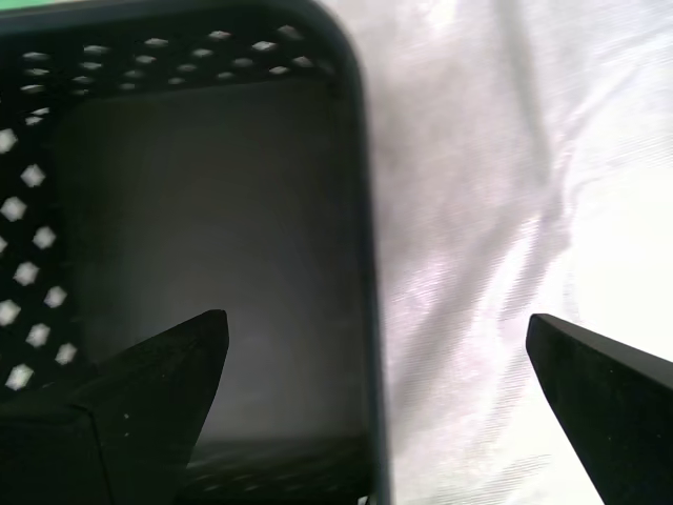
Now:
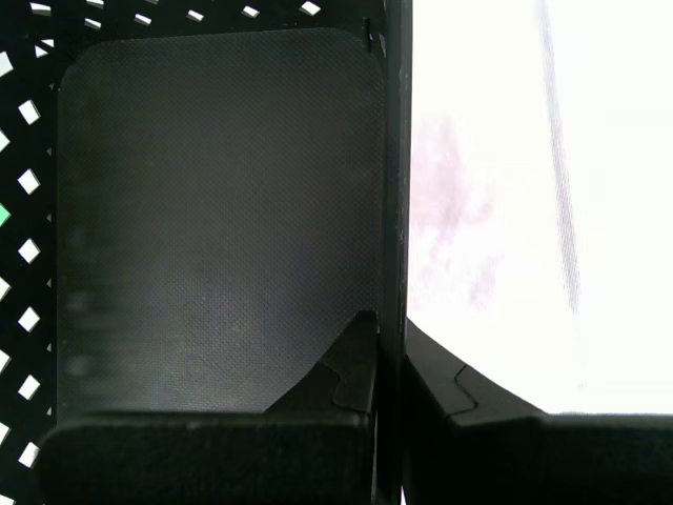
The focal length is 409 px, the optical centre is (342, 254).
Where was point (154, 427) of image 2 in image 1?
on the gripper
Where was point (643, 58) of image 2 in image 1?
out of view
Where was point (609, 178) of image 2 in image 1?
out of view
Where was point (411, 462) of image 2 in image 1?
on the gripper
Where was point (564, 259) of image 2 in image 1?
[495, 24]
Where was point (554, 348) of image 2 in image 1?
[501, 182]
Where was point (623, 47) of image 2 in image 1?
out of view
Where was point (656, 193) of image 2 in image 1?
out of view
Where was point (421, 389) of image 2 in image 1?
on the gripper
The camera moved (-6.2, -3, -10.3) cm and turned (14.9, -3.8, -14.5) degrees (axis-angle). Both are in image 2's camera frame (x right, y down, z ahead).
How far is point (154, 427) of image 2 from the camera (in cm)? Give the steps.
In image 1: it moves with the camera, so can't triangulate
Depth by eye ≈ 3.4 cm
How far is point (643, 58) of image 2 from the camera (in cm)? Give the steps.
In image 1: out of view, so can't triangulate
Depth by eye ≈ 26.4 cm
